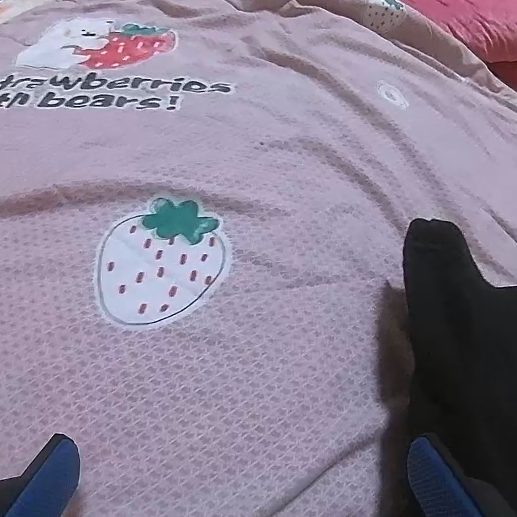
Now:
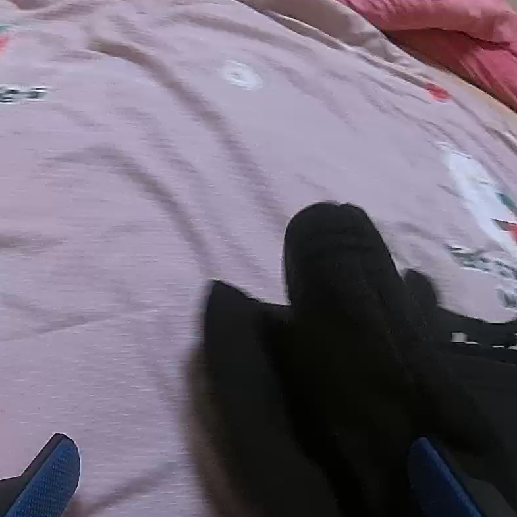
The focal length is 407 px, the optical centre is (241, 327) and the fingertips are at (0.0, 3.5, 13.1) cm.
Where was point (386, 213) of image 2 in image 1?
out of view
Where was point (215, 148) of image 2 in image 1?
[398, 154]
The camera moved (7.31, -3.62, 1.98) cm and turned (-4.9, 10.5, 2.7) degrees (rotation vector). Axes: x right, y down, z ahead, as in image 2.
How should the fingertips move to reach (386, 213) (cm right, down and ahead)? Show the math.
Match in image 1: out of view, so can't triangulate
Depth by eye ≈ 27.7 cm
Right of the camera ≈ 10.7 cm
Down from the camera ≈ -8.4 cm
Offset = (right, down, depth) - fingertips = (10.7, -8.4, 27.7) - (0.0, 3.5, 13.1) = (10.7, -11.9, 14.6) cm
Between the fingers? no
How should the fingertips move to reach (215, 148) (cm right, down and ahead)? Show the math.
Match in image 1: (398, 154)
Lens distortion: too large to triangulate
Depth by eye ≈ 24.0 cm
Right of the camera ≈ -1.6 cm
Down from the camera ≈ -11.4 cm
Offset = (right, down, depth) - fingertips = (-1.6, -11.4, 24.0) - (0.0, 3.5, 13.1) = (-1.6, -14.9, 10.9) cm
Between the fingers? no
